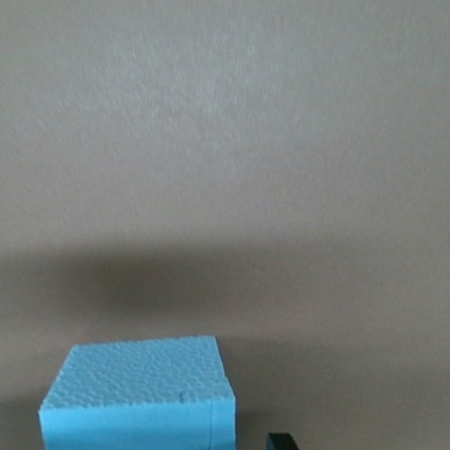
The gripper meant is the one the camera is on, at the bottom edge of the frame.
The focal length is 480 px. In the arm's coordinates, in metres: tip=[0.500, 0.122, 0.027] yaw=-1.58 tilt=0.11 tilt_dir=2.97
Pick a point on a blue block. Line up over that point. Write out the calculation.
Blue block: pixel (139, 448)
Spot straight below the gripper: (128, 442)
Error right in the image ≈ 0.005 m
Error up in the image ≈ 0.014 m
Image right, in the arm's axes = (cos(yaw), sin(yaw)) = (cos(-1.58), sin(-1.58)) = (-0.009, -1.000)
Image up, in the arm's axes = (-sin(yaw), cos(yaw)) = (1.000, -0.009)
Move = error right × image right + error up × image up = 0.005 × (-0.009, -1.000) + 0.014 × (1.000, -0.009) = (0.014, -0.005) m
New position = tip + move = (0.500, 0.122) + (0.014, -0.005) = (0.514, 0.117) m
Length of the move = √(0.014² + (-0.005)²) = 0.015 m
Lined up before moving (within 0.02 m)? 0.015 < 0.02, so yes
